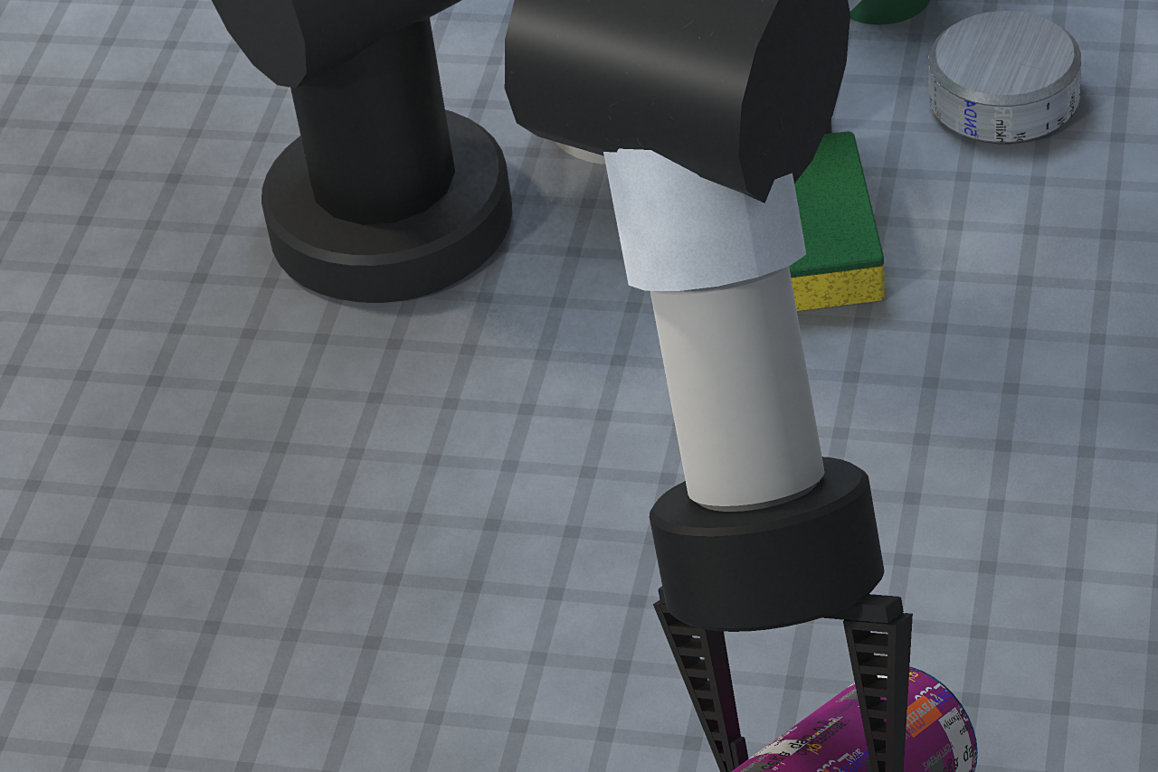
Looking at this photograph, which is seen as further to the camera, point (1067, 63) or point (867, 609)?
point (1067, 63)

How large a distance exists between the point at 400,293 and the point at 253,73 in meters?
0.239

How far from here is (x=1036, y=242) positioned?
148.9 cm

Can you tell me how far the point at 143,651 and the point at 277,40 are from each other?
0.314m

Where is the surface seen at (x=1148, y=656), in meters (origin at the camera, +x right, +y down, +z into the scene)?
(0.264, 0.125, 1.280)

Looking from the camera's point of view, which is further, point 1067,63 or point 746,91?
point 1067,63

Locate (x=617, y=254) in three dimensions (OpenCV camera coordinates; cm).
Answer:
(2.1, -7.2, 151.5)

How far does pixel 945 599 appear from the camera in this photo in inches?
51.82

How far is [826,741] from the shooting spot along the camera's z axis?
3.029 ft

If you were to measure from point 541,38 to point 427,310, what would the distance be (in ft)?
2.155

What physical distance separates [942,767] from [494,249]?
2.075ft

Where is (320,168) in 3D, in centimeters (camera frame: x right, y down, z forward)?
(-13.9, -11.7, 148.5)

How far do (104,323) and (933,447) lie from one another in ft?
1.511

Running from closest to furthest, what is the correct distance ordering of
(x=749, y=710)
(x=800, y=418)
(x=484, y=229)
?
(x=800, y=418), (x=749, y=710), (x=484, y=229)

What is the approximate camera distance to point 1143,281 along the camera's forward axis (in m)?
1.460

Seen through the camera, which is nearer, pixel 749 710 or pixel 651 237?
pixel 651 237

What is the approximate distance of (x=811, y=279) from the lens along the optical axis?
4.762ft

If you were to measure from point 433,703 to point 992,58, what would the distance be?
0.514 metres

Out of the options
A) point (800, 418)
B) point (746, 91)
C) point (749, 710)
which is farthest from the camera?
point (749, 710)

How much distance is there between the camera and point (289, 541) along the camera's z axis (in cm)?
138.5

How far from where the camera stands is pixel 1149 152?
153.3 centimetres

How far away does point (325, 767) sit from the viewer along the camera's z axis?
1280 millimetres

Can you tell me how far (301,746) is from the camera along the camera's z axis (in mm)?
1290
